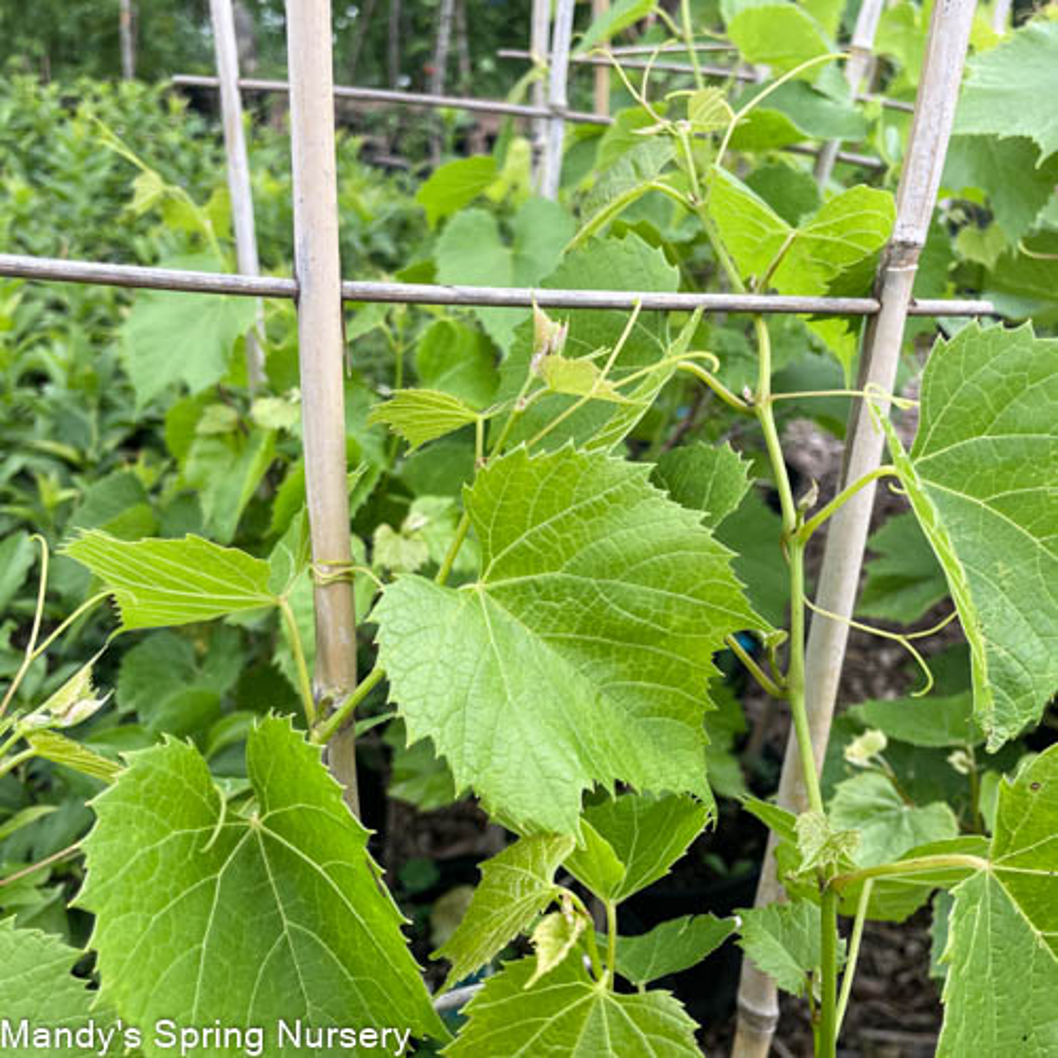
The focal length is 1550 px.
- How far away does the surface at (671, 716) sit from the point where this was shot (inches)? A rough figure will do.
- 21 inches
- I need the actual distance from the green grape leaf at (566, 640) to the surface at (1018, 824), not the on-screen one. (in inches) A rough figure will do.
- 6 inches
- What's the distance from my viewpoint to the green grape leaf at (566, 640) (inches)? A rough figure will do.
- 20 inches
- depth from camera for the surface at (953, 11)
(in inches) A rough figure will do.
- 22 inches
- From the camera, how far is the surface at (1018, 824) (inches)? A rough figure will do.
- 20 inches
